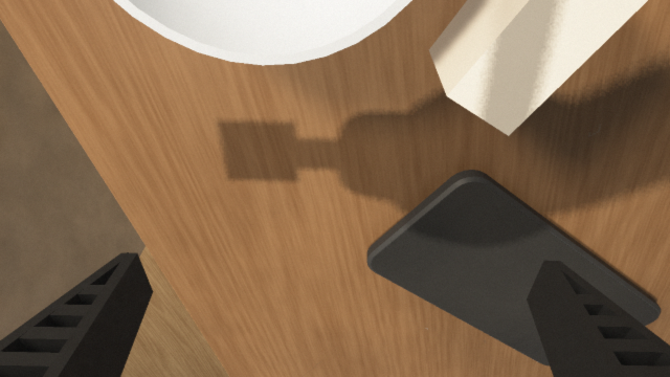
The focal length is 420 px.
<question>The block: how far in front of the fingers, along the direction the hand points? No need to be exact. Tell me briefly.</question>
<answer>The block: 36 mm.</answer>
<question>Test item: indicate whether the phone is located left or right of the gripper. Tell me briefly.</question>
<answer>The phone? right.</answer>
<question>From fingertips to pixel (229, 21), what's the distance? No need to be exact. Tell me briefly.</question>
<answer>About 82 mm straight-line.</answer>
